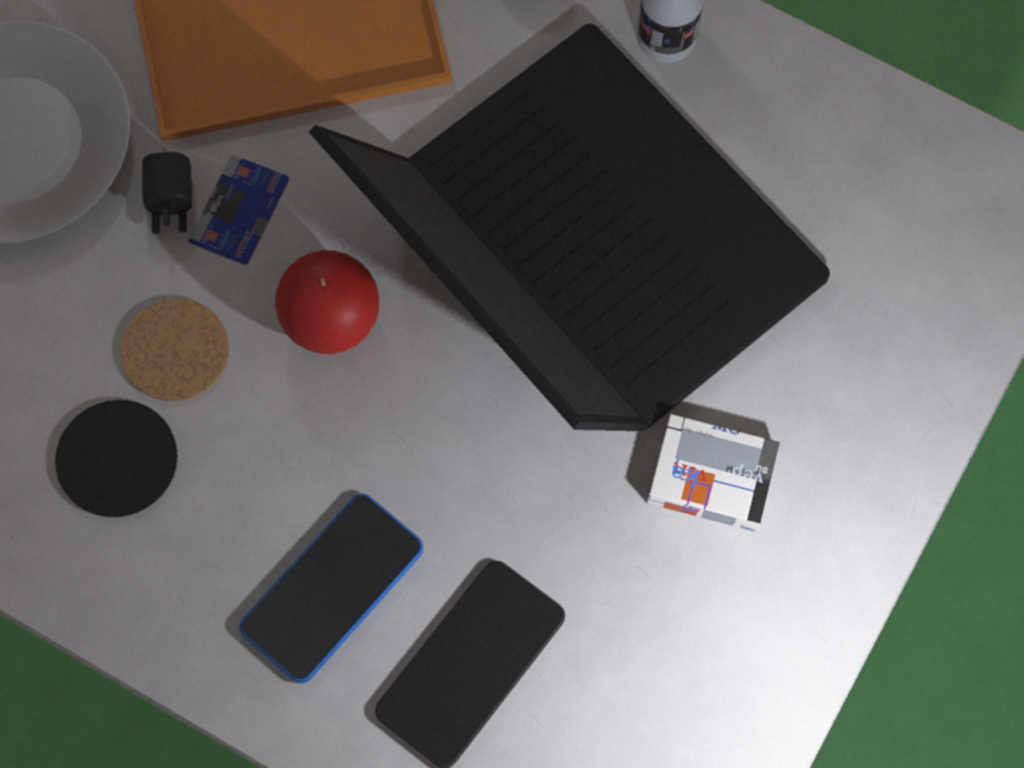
### please estimate depth for the charger located at <167, 187>
I need it in feet. No need to be exact.
5

### The box located at <713, 473> is how far from the camera (feet)? No need to be exact.
5

### what depth is the phone located at <470, 664> at
I need it in feet. No need to be exact.
5

### Tell me how far into the scene the card located at <239, 209> sits, measured from the camera. I need it in feet. No need to be exact.
6

